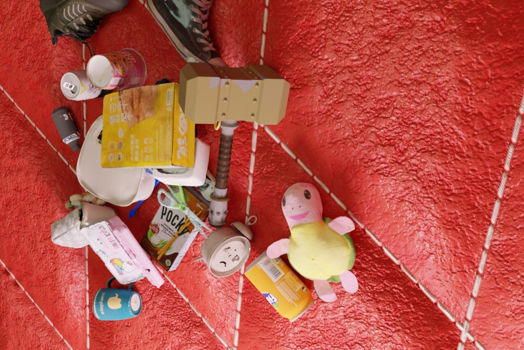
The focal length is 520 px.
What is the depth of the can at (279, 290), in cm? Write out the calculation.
Endpoints: (255, 258), (305, 312)
Physical size ≈ 15.1 cm
Size in the image = √((305 - 255)² + (312 - 258)²) = 74 px
Distance from the camera = focal length × physical size / size in the image = 520 × 15.1 / 74 = 106.1 cm
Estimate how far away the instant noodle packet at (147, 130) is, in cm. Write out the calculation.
Endpoints: (102, 128), (194, 127)
Physical size ≈ 19.3 cm
Size in the image = √((194 - 102)² + (128 - 127)²) = 92 px
Distance from the camera = focal length × physical size / size in the image = 520 × 19.3 / 92 = 109.1 cm
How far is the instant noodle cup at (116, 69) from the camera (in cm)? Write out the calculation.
Endpoints: (87, 77), (146, 64)
Physical size ≈ 13.0 cm
Size in the image = √((146 - 87)² + (77 - 64)²) = 60 px
Distance from the camera = focal length × physical size / size in the image = 520 × 13.0 / 60 = 112.7 cm
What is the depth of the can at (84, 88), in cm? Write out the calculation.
Endpoints: (64, 96), (107, 90)
Physical size ≈ 9.7 cm
Size in the image = √((107 - 64)² + (96 - 90)²) = 43 px
Distance from the camera = focal length × physical size / size in the image = 520 × 9.7 / 43 = 117.3 cm
